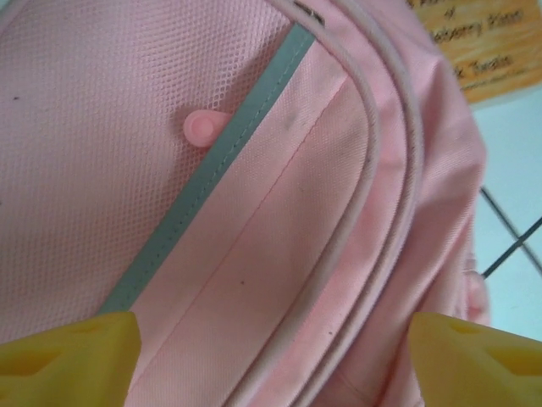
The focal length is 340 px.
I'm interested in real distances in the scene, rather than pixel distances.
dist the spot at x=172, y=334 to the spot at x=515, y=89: 8.9 inches
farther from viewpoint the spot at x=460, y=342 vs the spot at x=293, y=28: the spot at x=293, y=28
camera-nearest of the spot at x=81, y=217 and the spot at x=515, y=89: the spot at x=81, y=217
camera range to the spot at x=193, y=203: 4.8 inches
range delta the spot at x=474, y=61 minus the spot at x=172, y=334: 2.9 inches
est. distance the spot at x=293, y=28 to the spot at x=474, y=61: 5.3 inches
